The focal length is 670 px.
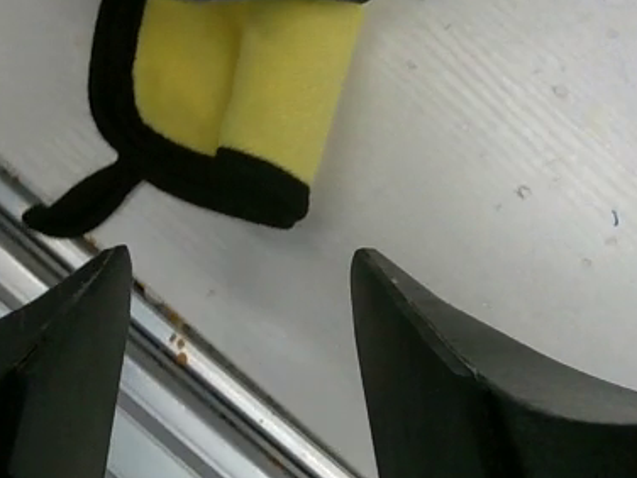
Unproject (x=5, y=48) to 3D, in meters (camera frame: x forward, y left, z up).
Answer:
(0.240, 0.120, 0.073)

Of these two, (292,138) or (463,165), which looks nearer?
(292,138)

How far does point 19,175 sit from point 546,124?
194mm

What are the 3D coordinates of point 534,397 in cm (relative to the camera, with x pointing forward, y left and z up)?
(7.3, -2.2, -1.6)

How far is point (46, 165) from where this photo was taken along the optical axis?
246 mm

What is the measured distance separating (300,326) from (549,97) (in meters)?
0.118

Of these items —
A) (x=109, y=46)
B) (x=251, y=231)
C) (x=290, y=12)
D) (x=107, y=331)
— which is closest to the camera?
(x=107, y=331)

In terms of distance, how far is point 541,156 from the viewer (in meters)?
0.234

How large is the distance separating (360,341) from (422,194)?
104 millimetres

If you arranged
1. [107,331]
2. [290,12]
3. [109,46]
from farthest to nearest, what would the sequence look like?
[109,46], [290,12], [107,331]

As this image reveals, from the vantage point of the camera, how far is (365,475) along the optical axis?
10.00 inches

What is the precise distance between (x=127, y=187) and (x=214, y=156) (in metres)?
0.050

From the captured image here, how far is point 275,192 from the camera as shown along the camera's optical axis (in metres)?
0.208

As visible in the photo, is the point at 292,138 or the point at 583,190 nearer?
the point at 292,138

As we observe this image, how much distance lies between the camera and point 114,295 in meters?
0.129

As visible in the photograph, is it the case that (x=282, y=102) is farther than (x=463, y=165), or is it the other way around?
(x=463, y=165)

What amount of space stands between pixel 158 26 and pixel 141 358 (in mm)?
124

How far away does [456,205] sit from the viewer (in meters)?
0.238

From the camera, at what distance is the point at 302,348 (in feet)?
0.817

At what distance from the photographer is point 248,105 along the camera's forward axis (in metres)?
0.203

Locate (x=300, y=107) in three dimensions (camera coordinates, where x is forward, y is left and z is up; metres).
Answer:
(0.205, 0.006, 0.041)

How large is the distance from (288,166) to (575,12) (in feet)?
0.363

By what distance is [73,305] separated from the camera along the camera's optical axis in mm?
103
